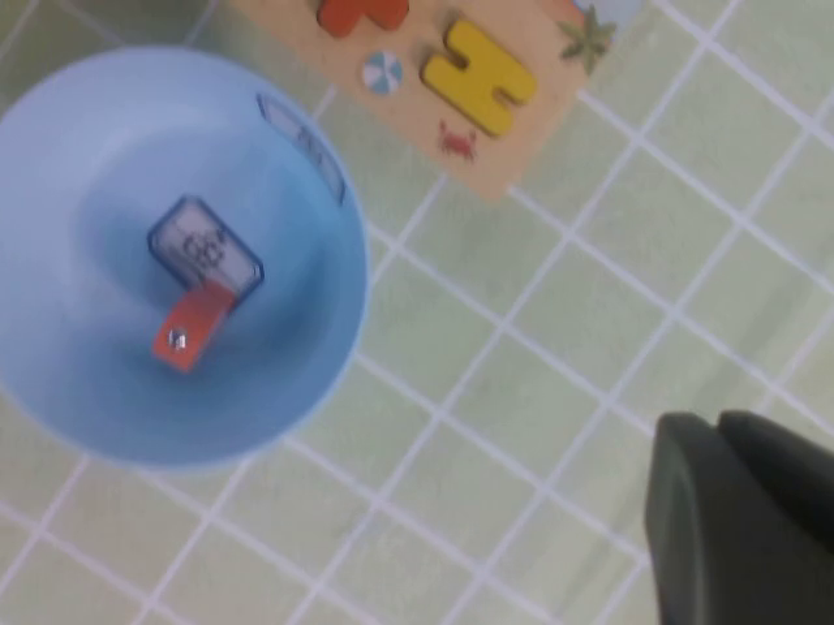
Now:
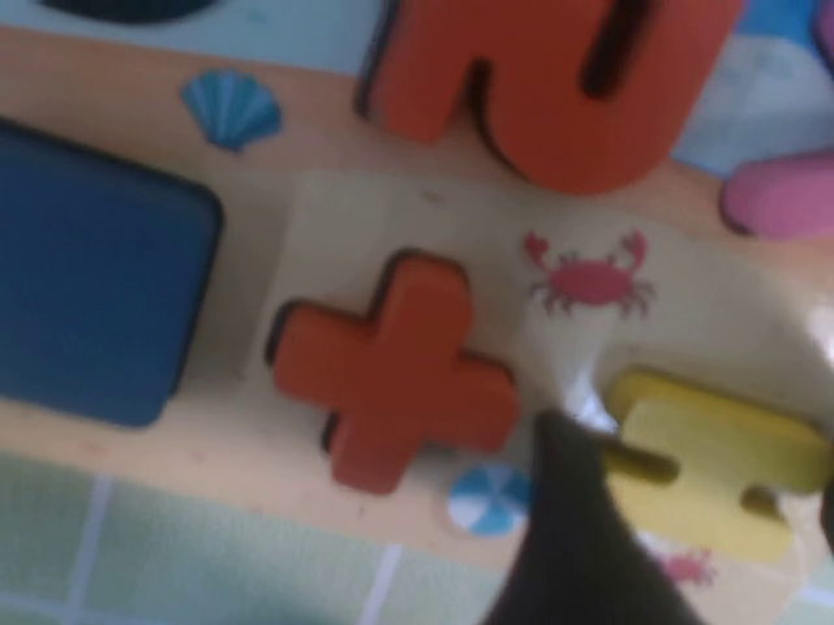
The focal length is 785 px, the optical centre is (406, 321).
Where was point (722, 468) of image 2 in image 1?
[487, 71]
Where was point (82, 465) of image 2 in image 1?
out of view
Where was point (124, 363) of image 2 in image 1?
out of view
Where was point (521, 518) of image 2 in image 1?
[395, 87]
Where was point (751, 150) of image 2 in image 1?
out of view
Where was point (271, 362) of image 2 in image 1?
out of view
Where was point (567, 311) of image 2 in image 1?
out of view
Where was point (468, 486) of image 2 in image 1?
[374, 61]
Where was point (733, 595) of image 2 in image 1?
[483, 171]
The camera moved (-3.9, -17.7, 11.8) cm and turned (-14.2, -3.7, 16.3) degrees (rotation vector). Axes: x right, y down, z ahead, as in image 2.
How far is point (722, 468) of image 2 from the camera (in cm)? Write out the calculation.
In image 1: (487, 71)
Lens distortion: small
Corrected for the turn = (487, 71) rotated by (14.2, 3.7, -16.3) degrees = (438, -190)
Parallax in y = -190 - 468 = -658 px
Pixels from centre = -190 - 321 = -511 px
Depth = (focal length × move down - pixels from centre × move ahead) / parallax = (785 × (-17.7) - (-511) × 11.8) / (-658) = (-13894.5 - (-6029.8)) / (-658) = -7864.7 / (-658) = 12.0 cm
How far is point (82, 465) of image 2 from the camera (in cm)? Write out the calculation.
In image 1: out of view, so can't triangulate
Depth by eye ≈ 12.4 cm
